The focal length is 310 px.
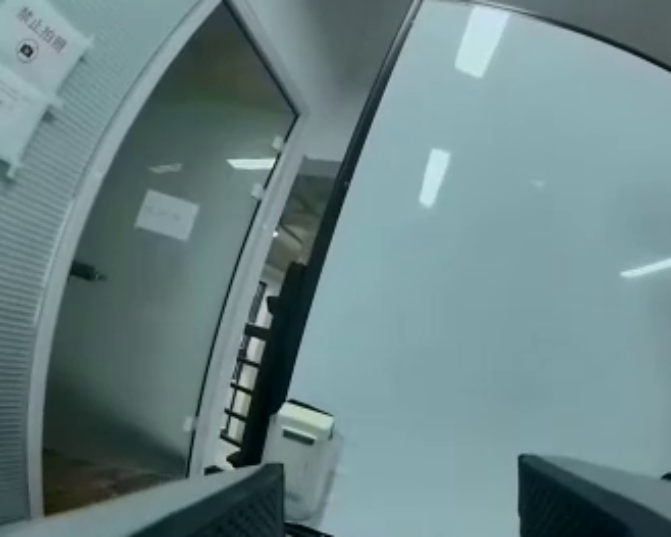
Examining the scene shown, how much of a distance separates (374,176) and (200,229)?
1392 millimetres

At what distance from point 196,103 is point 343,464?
5.103ft

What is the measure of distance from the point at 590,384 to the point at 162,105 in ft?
5.21

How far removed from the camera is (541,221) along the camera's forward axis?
32.4 cm

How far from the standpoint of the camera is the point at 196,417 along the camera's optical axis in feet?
5.31

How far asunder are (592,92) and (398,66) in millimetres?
303

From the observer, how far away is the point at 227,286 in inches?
68.21

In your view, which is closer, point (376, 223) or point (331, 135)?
point (376, 223)

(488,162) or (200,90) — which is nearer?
(488,162)

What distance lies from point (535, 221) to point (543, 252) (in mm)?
40

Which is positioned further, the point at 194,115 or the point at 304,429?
the point at 194,115

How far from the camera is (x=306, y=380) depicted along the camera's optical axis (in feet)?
1.13

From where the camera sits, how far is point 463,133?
1.247ft

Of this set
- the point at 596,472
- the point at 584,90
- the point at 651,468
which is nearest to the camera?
the point at 596,472

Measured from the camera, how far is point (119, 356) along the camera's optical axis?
4.149ft

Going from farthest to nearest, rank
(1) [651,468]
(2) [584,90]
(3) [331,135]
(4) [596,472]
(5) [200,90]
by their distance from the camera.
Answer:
(3) [331,135] > (5) [200,90] > (2) [584,90] > (1) [651,468] > (4) [596,472]

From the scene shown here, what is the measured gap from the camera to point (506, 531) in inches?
9.38

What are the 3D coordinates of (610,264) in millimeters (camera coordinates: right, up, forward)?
(330, 17, 286)

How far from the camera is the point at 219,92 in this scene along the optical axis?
1.42 m

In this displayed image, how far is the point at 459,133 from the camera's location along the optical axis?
15.01 inches

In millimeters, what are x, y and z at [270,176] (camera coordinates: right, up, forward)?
(-392, 547, 1854)

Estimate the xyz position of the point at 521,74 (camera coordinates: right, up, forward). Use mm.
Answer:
(265, 308, 387)

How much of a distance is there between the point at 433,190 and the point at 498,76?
230 mm
